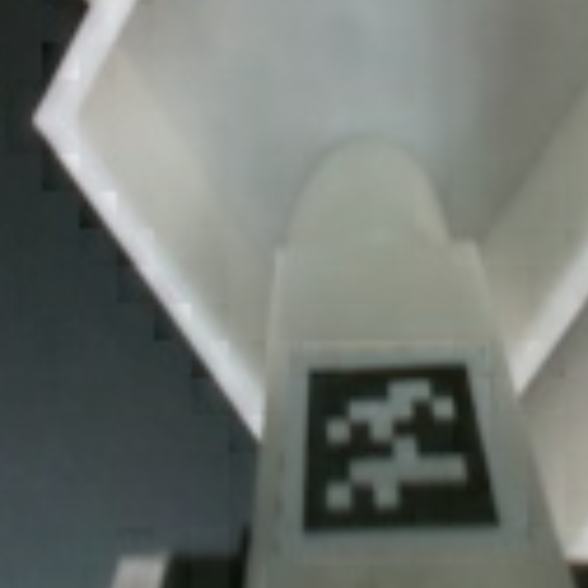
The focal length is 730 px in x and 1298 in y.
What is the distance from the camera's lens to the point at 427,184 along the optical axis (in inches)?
5.27

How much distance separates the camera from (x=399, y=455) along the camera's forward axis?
3.02 inches

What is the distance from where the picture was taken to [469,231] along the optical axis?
0.139 metres

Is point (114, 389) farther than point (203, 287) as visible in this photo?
Yes

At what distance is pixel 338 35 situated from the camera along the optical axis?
131 mm

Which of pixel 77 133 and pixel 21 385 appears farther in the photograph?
pixel 21 385

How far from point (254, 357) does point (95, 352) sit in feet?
0.140

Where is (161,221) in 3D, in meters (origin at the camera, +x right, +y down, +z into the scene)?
(-0.021, -0.006, 0.117)

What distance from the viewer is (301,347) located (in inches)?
3.50

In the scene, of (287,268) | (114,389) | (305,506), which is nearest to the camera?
(305,506)

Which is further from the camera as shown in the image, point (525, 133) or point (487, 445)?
point (525, 133)

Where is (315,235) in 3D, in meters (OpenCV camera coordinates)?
(0.004, -0.006, 0.124)

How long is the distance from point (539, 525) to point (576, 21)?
76 mm

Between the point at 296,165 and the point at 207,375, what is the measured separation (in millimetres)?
32

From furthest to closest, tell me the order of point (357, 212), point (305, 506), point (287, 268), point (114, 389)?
point (114, 389)
point (357, 212)
point (287, 268)
point (305, 506)

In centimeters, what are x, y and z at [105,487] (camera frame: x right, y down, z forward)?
(-3.9, 2.2, 15.8)

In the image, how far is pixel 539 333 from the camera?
11.6 cm

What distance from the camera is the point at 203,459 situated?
0.511 feet

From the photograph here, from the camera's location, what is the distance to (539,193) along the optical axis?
5.11 inches

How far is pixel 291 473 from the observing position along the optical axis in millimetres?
77

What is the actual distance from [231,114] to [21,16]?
0.038 m

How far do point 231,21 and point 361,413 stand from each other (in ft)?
0.208

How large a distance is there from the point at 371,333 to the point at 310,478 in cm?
1.7
